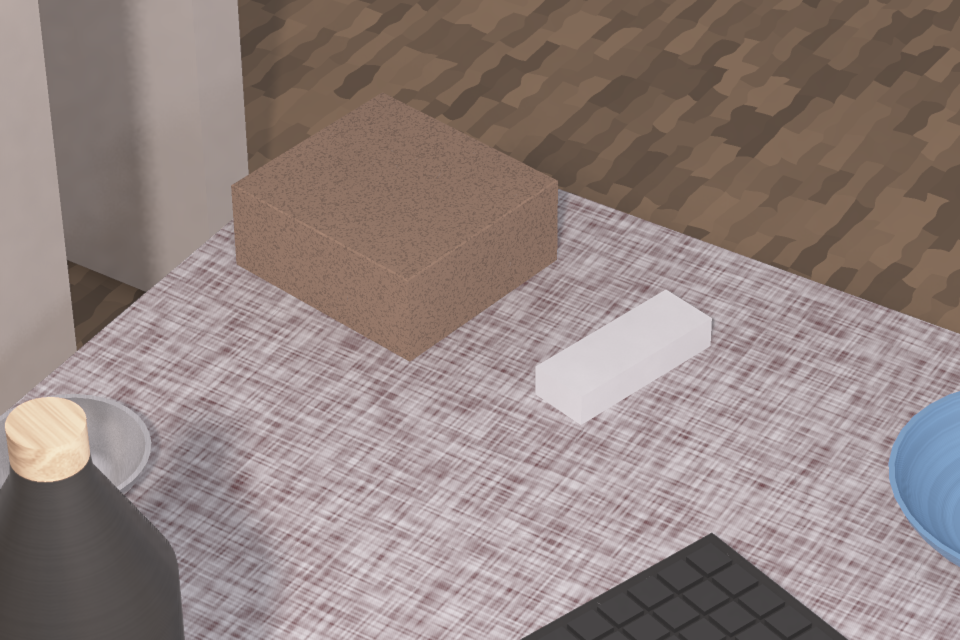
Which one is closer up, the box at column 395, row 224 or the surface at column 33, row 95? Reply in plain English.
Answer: The closer one is the box at column 395, row 224.
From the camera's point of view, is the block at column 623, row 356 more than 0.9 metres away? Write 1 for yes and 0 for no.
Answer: 1
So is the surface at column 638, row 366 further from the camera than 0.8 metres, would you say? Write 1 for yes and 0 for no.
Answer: 1
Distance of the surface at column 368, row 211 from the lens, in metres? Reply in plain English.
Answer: Close to 1.68 metres.
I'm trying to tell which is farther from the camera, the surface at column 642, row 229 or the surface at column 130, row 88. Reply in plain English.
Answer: Farther: the surface at column 130, row 88
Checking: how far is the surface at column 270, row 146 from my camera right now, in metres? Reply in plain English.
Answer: 3.03 metres or so.
